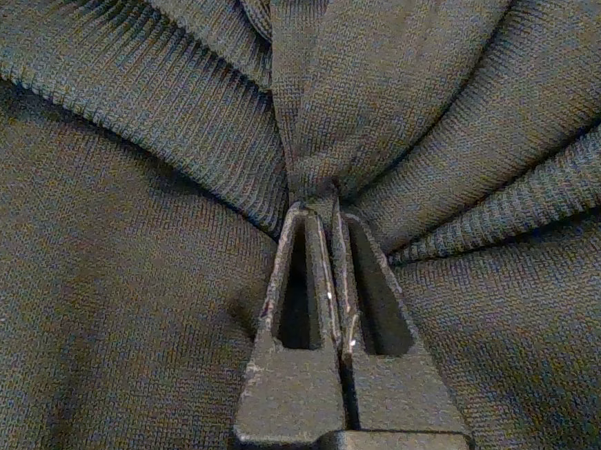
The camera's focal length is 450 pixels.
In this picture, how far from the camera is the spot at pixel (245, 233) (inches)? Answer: 4.8 in.
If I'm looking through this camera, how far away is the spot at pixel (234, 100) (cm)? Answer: 11.9 cm.
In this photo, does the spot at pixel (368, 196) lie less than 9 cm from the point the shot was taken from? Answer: Nope.
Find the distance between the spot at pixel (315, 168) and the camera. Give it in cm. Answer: 11.4 cm.
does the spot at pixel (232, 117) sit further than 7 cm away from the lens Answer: Yep.
